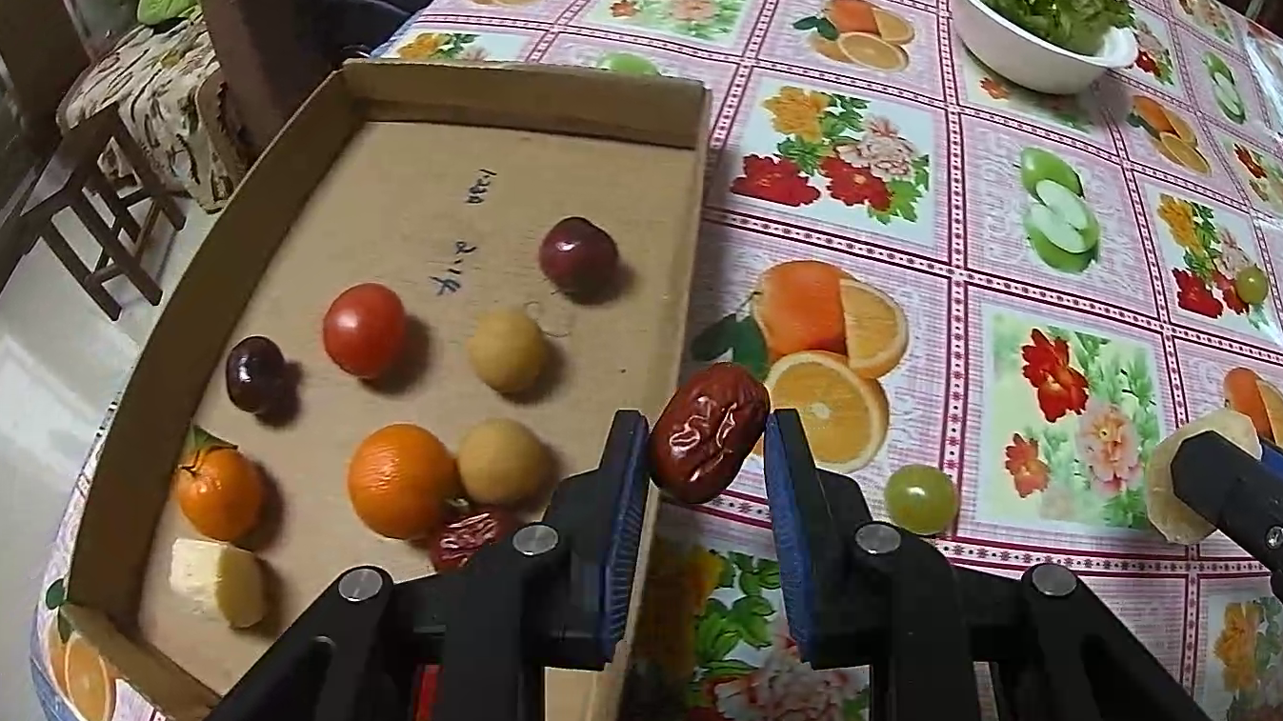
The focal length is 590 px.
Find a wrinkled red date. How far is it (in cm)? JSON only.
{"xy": [707, 444], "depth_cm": 11.1}
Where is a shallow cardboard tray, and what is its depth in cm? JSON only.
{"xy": [257, 261], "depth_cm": 21.5}
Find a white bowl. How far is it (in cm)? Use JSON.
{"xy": [1038, 51], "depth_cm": 28.4}
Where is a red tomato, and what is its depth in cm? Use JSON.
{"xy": [364, 330], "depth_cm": 17.6}
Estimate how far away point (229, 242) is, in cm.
19.8
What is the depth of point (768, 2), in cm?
36.9
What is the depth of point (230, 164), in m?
1.134
